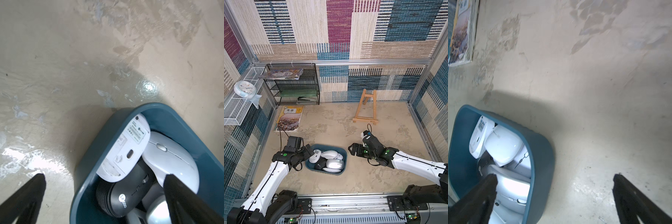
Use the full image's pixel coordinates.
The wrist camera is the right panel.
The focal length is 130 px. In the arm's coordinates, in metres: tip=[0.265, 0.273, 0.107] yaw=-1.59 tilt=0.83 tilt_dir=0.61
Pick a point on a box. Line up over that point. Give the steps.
Box: at (542, 155)
Where the gripper would land: (593, 161)
Offset right in the image ≈ -0.055 m
Offset up in the image ≈ 0.007 m
Image right, in the arm's axes = (cos(yaw), sin(yaw)) = (cos(-1.59), sin(-1.59)) = (-0.019, -1.000)
Image up, in the arm's axes = (-sin(yaw), cos(yaw)) = (1.000, -0.019)
Move = offset right × image right + offset up × image up = -0.055 × (-0.019, -1.000) + 0.007 × (1.000, -0.019) = (0.008, 0.055) m
Goal = tip + move = (0.265, 0.273) + (0.008, 0.055) = (0.273, 0.328) m
Length of the move = √(0.008² + 0.055²) = 0.056 m
Already lined up (within 0.02 m)? 0.056 ≥ 0.02, so no
